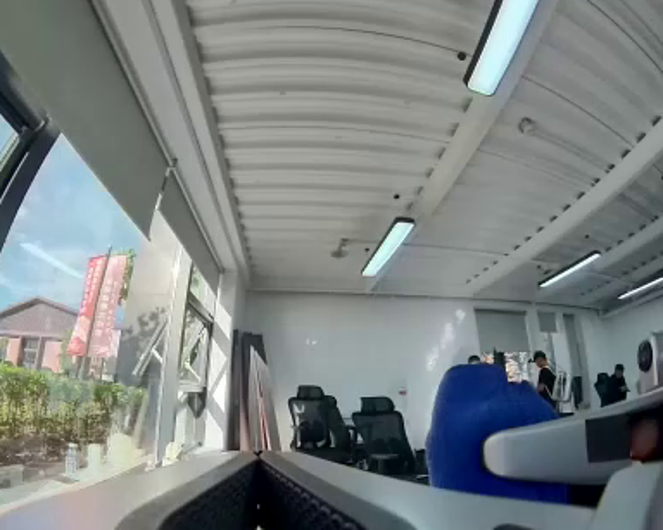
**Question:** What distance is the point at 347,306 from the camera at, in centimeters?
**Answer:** 440.6 centimeters.

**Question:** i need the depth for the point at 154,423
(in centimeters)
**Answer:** 153.7 centimeters.

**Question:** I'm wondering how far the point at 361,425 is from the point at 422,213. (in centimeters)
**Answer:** 215.4 centimeters.

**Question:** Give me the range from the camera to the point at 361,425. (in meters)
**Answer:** 2.024 meters.

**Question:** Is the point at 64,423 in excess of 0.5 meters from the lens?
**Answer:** Yep.

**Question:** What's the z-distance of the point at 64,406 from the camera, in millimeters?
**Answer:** 699 millimeters.

